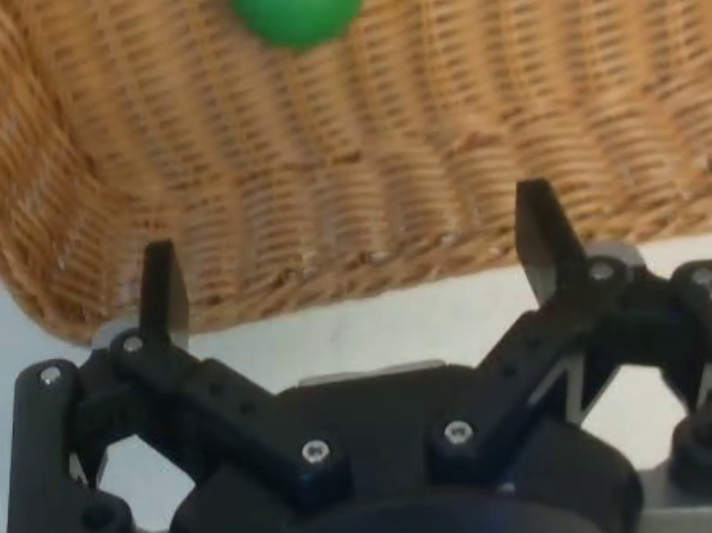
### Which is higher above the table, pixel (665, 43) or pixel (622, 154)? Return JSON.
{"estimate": "pixel (622, 154)"}

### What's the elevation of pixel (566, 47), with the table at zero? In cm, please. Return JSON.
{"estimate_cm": 1.8}

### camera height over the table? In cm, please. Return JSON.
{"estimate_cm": 34.1}

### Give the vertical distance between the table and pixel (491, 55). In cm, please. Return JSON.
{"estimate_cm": 1.8}

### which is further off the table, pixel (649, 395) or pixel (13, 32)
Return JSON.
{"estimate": "pixel (13, 32)"}

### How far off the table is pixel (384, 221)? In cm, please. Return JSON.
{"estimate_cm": 4.6}

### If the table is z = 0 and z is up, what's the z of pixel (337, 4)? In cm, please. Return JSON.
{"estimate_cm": 3.6}

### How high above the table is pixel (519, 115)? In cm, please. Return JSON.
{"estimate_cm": 2.0}

